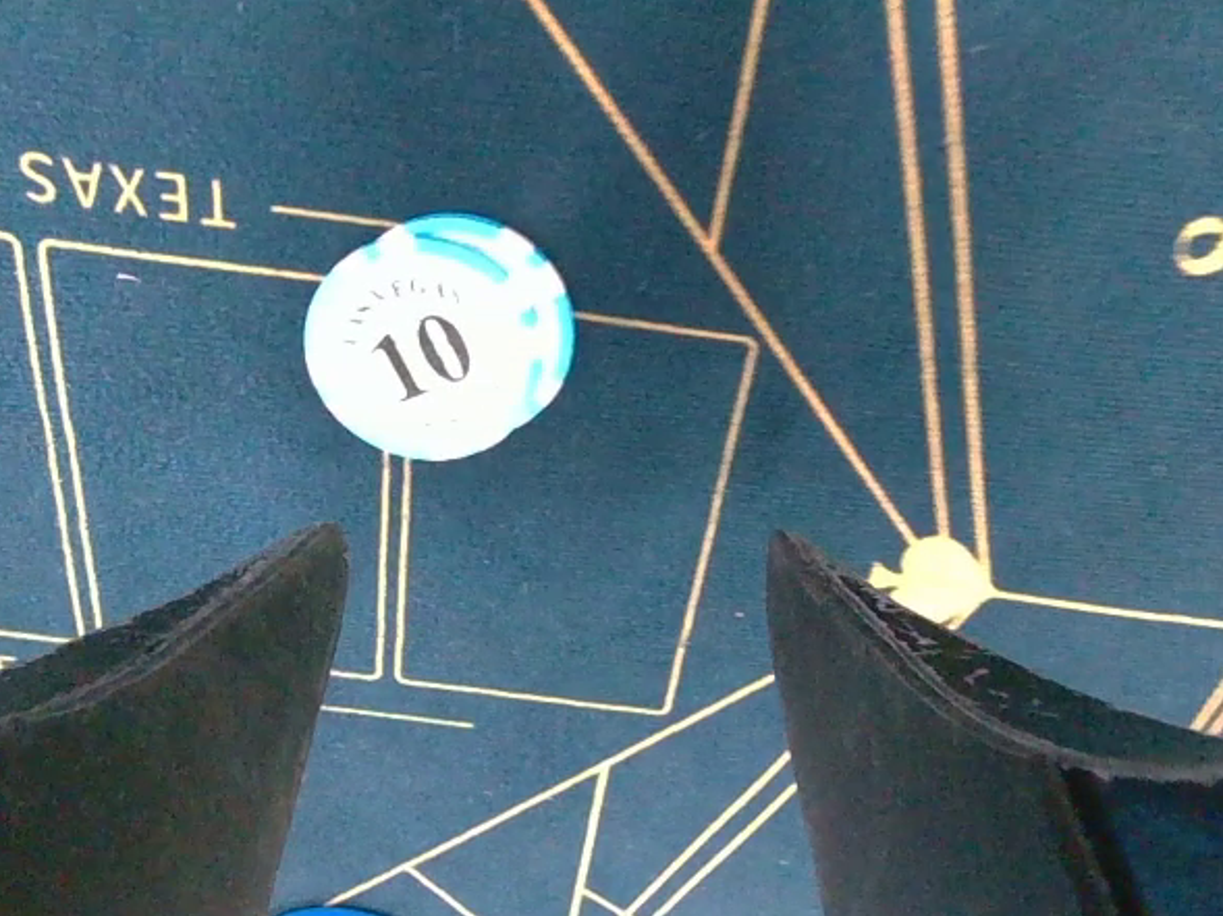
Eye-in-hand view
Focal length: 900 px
> Wider than 2 cm? I mean the whitish poker chip at pixel (418, 349).
(a) No
(b) Yes
(b) Yes
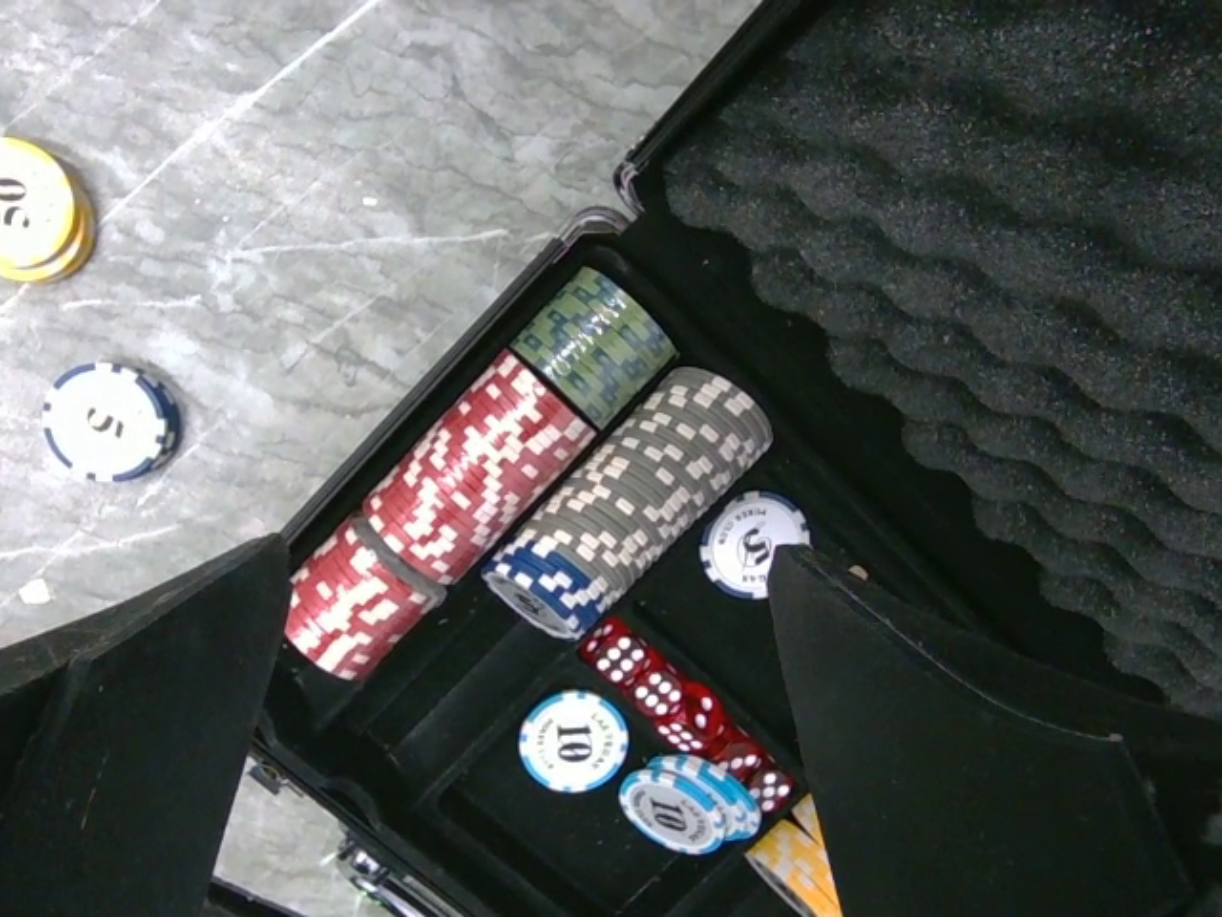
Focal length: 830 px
> Wider than 7.3 cm? I mean the white chip at pixel (105, 419).
(a) Yes
(b) No
(b) No
